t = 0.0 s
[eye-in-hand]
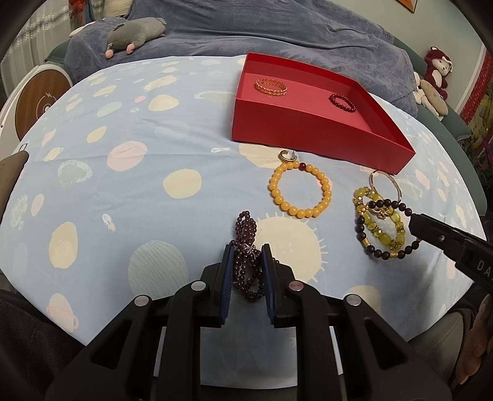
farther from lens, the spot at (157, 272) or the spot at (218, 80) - The spot at (218, 80)
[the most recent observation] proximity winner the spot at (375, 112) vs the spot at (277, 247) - The spot at (277, 247)
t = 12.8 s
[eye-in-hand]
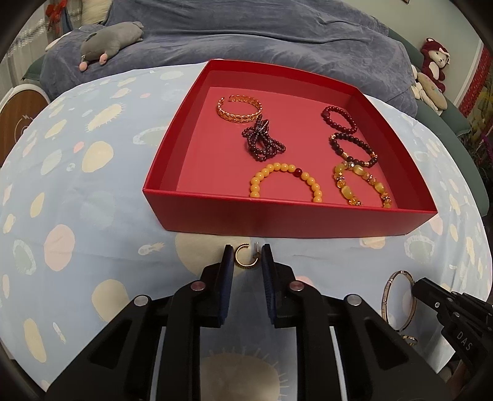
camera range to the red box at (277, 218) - 110 mm
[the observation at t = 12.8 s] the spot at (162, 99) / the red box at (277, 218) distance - 244 mm
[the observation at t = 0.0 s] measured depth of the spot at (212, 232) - 139 mm
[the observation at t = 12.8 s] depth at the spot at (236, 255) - 126 mm
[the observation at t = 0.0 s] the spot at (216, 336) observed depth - 98 mm
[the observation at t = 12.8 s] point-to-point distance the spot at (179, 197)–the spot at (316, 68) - 881 mm
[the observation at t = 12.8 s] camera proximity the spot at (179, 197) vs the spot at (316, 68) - The spot at (179, 197)
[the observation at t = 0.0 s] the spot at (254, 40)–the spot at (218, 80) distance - 800 mm
